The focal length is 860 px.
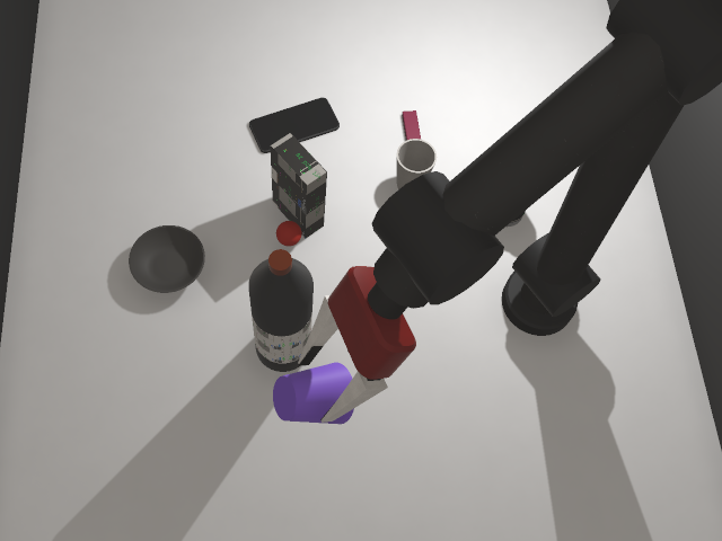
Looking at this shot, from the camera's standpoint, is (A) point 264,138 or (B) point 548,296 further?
(A) point 264,138

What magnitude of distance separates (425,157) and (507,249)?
210 millimetres

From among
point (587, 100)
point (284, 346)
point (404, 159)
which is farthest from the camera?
point (404, 159)

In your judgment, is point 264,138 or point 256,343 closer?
point 256,343

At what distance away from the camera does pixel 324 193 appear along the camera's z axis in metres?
1.363

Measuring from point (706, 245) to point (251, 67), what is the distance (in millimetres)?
854

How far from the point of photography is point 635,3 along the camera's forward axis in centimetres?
76.6

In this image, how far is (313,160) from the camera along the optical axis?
1316 millimetres

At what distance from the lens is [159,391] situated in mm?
1322

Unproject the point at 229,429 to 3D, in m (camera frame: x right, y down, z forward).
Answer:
(-0.200, 0.243, 1.304)

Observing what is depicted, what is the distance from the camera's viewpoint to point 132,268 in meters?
1.375

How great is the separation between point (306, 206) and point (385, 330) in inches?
19.38

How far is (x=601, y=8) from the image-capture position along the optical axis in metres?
1.721

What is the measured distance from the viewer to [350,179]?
59.48 inches

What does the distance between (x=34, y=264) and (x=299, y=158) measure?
479 millimetres

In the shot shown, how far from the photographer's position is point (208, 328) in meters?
1.373

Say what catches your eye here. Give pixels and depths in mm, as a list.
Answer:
- cup [311,393]: 1011 mm
- bowl [166,258]: 1416 mm
- phone [295,122]: 1545 mm
- ball [289,233]: 1411 mm

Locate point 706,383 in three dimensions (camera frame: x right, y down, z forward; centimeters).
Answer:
(54.9, 18.0, 138.5)
